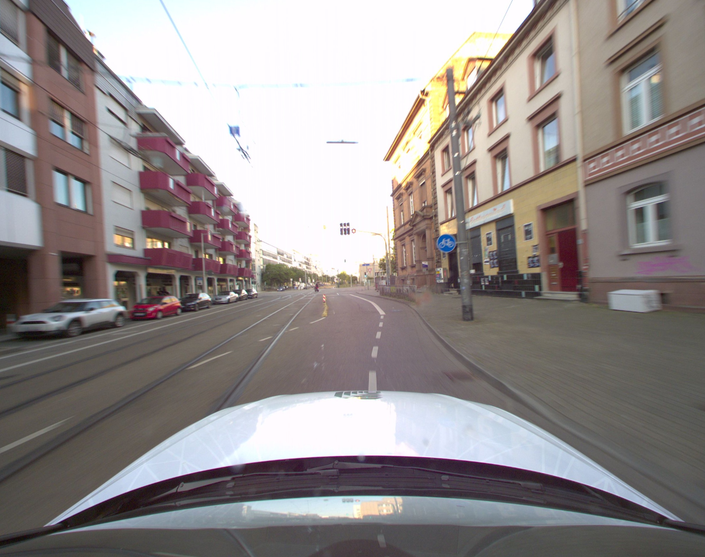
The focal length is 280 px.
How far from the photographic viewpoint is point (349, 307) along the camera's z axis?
58.1 ft

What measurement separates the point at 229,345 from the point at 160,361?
166 cm

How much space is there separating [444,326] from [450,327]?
0.23 m

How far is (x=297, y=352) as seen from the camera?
6.38 meters

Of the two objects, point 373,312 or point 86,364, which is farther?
point 373,312

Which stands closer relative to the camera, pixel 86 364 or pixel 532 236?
pixel 86 364

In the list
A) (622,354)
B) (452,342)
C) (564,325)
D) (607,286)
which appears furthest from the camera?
(607,286)

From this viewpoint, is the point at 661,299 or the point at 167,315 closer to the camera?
the point at 661,299

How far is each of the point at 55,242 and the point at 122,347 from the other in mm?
9624

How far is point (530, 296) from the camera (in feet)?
40.1

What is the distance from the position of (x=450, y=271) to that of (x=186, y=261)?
851 inches

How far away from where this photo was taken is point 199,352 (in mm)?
6979

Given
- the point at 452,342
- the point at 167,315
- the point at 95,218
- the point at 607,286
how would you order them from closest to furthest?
the point at 452,342
the point at 607,286
the point at 95,218
the point at 167,315

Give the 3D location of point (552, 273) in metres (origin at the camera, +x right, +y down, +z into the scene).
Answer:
(8.16, -0.21, 11.49)

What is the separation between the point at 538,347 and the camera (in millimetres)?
5469

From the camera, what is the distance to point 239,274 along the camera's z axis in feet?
141

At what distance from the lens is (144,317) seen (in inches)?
678

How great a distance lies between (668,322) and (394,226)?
26923mm

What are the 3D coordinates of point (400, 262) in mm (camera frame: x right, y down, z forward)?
(5292, -1705, 30709)

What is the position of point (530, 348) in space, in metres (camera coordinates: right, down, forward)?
(3.50, 1.35, 5.51)

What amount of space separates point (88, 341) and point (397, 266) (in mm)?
26377

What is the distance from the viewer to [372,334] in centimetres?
842

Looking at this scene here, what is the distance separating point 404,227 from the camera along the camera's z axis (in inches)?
1144
